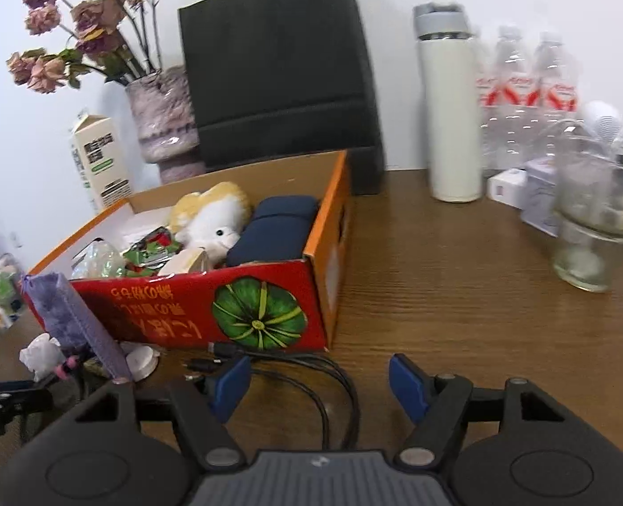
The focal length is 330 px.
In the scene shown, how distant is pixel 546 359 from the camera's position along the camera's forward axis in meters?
0.155

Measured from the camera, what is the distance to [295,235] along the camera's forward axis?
284 millimetres

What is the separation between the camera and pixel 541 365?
0.152 m

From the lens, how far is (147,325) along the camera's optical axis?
21.3 cm

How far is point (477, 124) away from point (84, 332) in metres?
0.398

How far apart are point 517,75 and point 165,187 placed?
0.496 metres

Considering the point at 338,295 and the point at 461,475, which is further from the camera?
the point at 338,295

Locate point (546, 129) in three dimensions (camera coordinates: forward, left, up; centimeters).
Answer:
(34.5, -31.6, 17.8)

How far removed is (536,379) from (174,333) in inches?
9.22

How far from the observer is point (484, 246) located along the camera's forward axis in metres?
0.269

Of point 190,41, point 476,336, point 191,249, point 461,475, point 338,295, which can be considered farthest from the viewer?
point 190,41

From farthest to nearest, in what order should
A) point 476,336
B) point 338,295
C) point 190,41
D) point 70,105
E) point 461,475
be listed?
1. point 70,105
2. point 190,41
3. point 338,295
4. point 476,336
5. point 461,475

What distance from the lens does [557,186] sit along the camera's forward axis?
0.199 meters

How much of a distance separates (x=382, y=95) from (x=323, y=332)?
400 mm

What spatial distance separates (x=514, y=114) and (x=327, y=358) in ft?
1.316

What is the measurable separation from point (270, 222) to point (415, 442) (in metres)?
0.257

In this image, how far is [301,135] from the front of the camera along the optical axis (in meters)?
0.412

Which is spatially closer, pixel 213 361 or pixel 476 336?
pixel 476 336

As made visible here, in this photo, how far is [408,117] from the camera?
457 mm

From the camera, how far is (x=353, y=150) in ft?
1.300

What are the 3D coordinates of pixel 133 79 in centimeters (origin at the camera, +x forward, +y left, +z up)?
(42.1, 28.2, 28.2)

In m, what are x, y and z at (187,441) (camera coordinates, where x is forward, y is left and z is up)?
(0.058, 0.027, -0.039)
